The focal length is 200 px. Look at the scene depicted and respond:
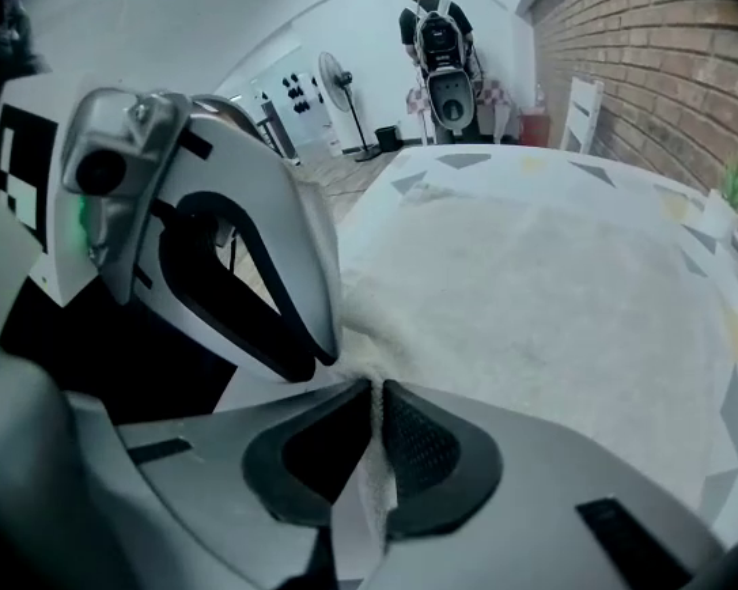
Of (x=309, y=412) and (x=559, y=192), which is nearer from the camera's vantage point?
(x=309, y=412)

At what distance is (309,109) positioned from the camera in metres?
2.421

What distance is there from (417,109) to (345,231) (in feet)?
7.069

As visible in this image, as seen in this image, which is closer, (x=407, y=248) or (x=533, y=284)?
(x=533, y=284)

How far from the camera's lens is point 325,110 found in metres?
2.355

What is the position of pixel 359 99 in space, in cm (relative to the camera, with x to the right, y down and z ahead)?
(-15.8, -248.9, 201.1)

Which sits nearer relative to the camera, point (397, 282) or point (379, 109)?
point (397, 282)

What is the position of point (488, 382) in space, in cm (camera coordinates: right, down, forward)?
(6.4, 4.8, 9.7)

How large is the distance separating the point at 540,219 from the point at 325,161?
12.041ft

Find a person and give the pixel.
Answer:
(412, 27)

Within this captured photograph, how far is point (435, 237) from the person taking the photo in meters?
0.173

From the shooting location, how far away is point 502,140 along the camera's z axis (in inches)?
57.43

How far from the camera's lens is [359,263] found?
0.184m

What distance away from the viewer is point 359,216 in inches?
9.12

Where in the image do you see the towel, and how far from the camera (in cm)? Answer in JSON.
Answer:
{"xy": [541, 283], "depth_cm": 11.6}

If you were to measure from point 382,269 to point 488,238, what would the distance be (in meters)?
0.094

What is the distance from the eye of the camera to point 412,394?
9.5 centimetres

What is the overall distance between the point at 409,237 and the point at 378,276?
5.1cm

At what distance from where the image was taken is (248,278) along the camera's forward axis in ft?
5.473
